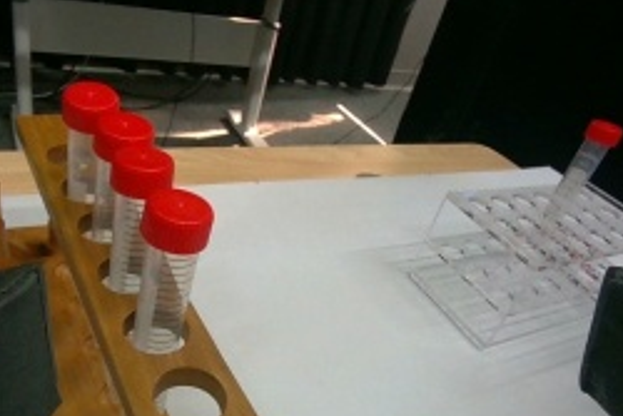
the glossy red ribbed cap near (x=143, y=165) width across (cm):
1.9
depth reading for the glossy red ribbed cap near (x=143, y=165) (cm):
17.6
